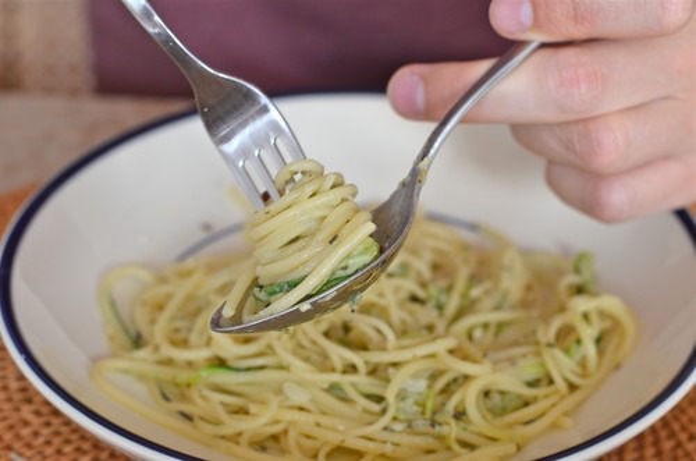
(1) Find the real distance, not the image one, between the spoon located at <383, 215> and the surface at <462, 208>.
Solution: Approx. 11.2cm.
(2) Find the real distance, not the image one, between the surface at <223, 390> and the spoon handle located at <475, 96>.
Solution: Approx. 11.9cm.
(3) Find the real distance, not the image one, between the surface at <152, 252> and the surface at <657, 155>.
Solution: Approx. 17.7cm.
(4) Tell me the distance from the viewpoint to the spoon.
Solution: Approx. 42.9cm.
